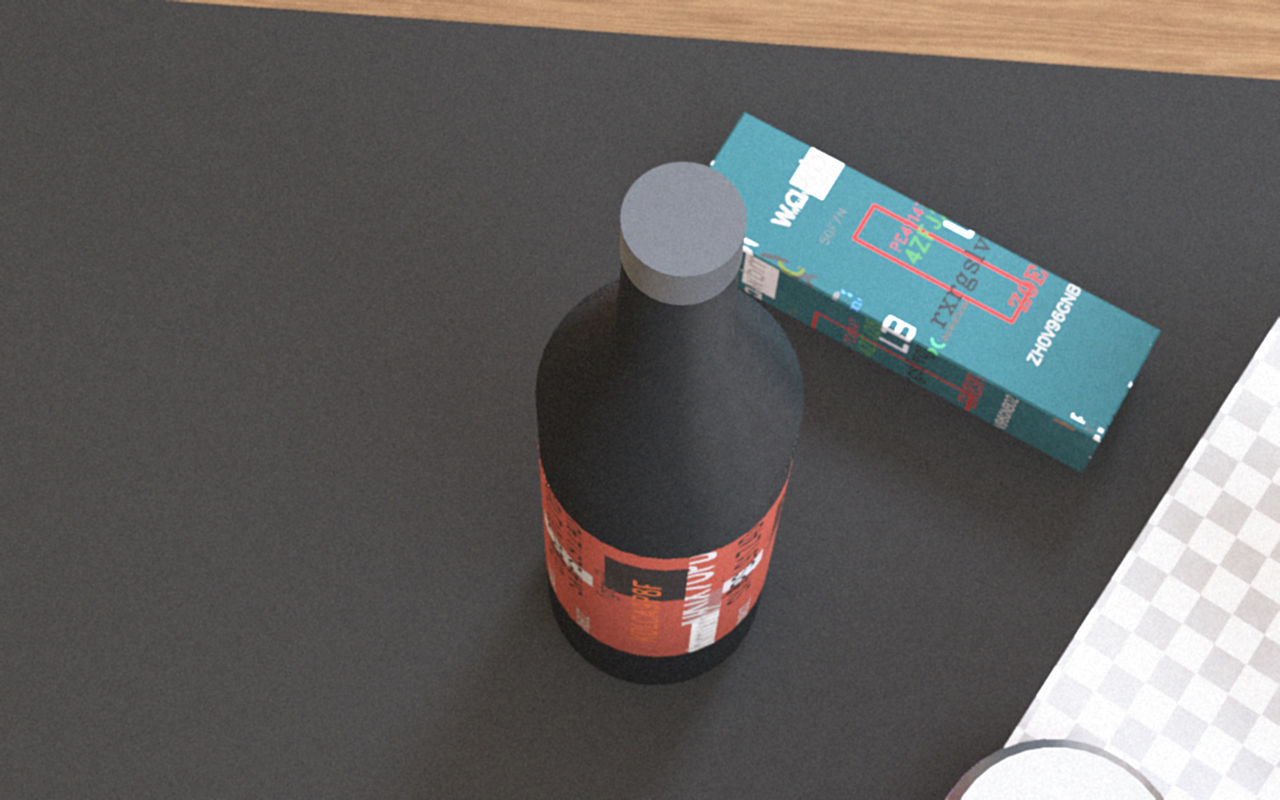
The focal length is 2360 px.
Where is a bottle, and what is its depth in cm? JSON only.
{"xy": [666, 440], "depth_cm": 63.1}
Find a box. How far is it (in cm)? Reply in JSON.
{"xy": [930, 296], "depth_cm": 84.5}
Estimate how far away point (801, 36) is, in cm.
182.8
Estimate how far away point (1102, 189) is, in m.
0.900
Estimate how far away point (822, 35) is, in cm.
182.9
